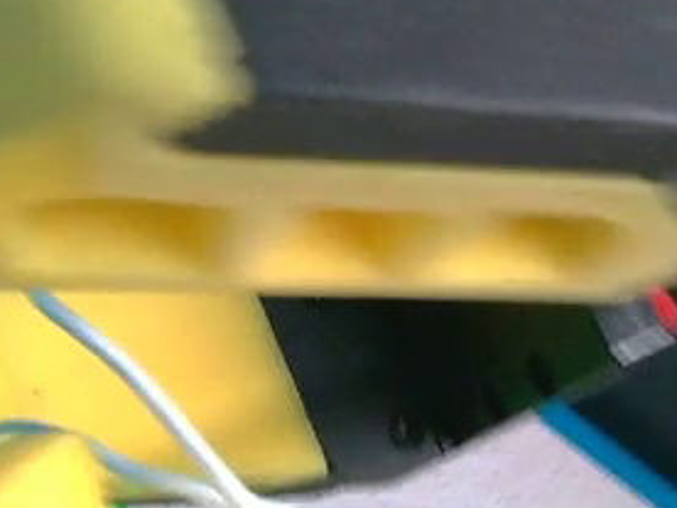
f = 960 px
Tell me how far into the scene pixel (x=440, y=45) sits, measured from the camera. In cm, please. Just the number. 4.2
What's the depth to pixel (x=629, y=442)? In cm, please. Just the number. 68.0
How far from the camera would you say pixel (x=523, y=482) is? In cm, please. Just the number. 58.9
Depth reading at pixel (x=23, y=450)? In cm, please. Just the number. 9.2
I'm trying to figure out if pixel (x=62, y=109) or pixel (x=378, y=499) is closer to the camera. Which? pixel (x=62, y=109)
